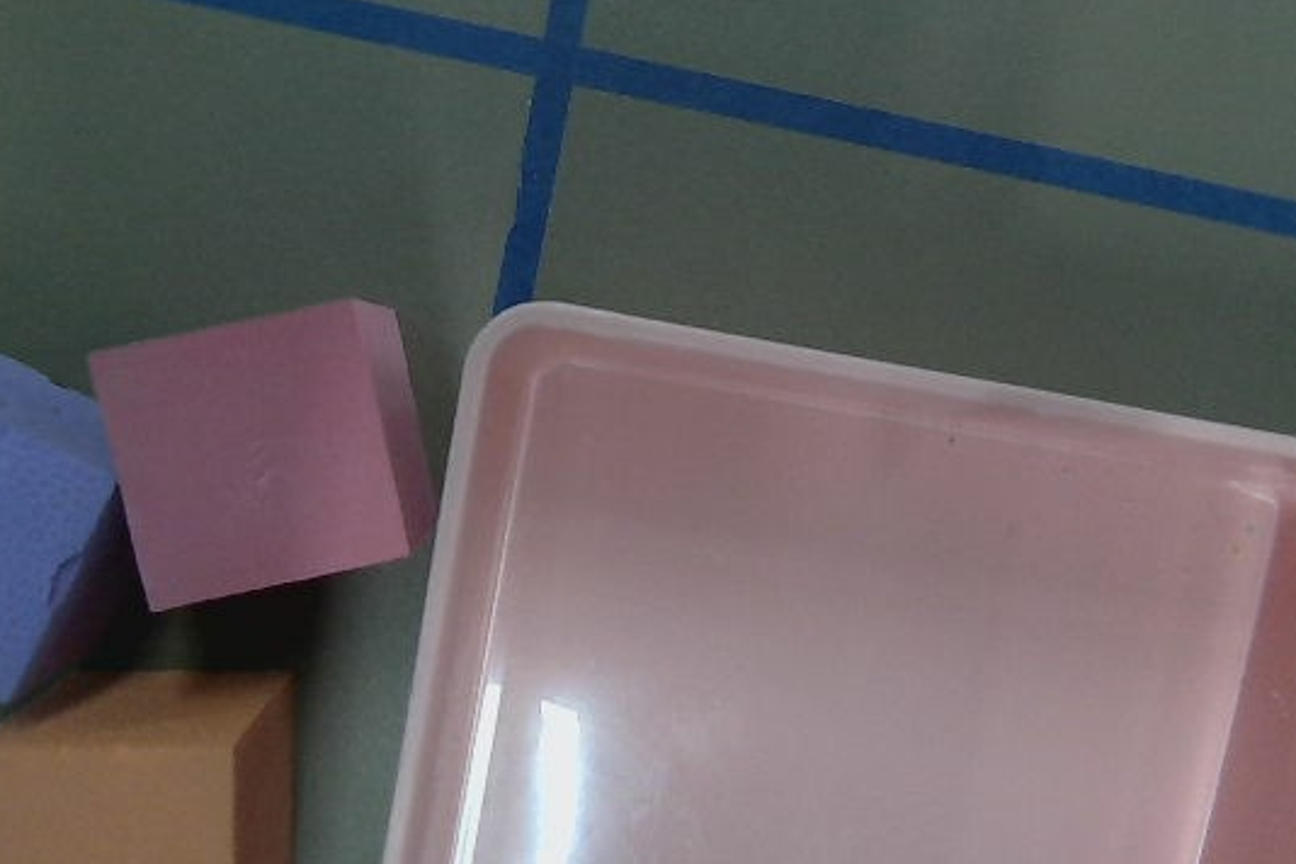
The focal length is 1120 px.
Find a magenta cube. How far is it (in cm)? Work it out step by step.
Position in the image: (263, 435)
Endpoints: (239, 323), (294, 582)
Size in pixels = √((294 − 239)² + (582 − 323)²) = 265 px
Physical size ≈ 5.9 cm
Depth = focal length × physical size / size in pixels = 1120 × 5.9 / 265 = 24.9 cm
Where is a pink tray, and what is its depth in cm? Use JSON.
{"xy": [857, 697], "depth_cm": 32.4}
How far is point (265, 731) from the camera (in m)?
0.29
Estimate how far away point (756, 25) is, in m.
0.30
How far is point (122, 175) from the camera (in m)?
0.30
